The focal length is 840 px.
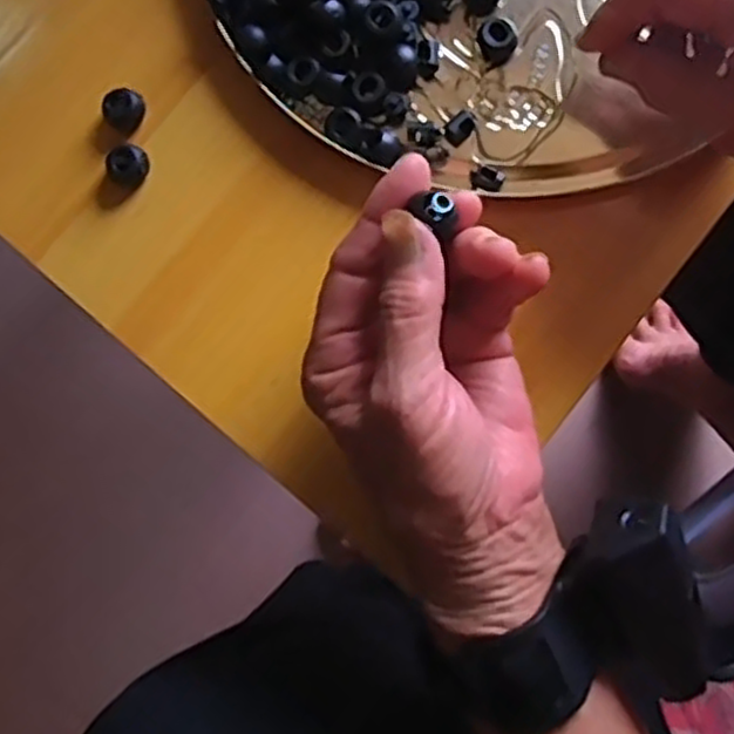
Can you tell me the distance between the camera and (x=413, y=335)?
0.27 m

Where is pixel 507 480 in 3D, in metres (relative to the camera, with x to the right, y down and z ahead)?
(0.050, 0.038, 0.298)

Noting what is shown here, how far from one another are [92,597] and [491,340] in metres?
0.87

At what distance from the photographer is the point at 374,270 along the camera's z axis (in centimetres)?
29.2

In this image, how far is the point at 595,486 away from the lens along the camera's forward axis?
0.84m

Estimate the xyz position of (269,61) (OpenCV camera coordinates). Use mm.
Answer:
(-42, -132, 352)

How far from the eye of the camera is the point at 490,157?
35.4 cm

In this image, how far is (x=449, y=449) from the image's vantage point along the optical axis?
275 millimetres

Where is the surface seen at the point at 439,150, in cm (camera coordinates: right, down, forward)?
(3.2, -9.5, 35.4)

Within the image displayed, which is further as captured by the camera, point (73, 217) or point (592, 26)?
point (73, 217)

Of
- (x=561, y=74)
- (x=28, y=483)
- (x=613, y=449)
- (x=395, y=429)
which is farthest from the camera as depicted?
(x=28, y=483)

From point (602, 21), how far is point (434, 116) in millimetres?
87

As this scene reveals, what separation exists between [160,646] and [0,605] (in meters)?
0.19

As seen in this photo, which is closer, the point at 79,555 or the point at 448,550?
the point at 448,550

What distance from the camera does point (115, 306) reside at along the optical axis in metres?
0.37

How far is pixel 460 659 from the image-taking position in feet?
1.01

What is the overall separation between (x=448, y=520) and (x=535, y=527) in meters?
0.04

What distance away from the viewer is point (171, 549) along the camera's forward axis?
1.04 m

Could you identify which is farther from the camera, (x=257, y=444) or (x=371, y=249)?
(x=257, y=444)

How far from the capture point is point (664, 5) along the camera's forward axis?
0.27 m

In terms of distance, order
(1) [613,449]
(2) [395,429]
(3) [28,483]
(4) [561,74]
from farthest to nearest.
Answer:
1. (3) [28,483]
2. (1) [613,449]
3. (4) [561,74]
4. (2) [395,429]

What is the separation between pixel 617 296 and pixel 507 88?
4.08 inches

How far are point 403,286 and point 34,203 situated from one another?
193mm
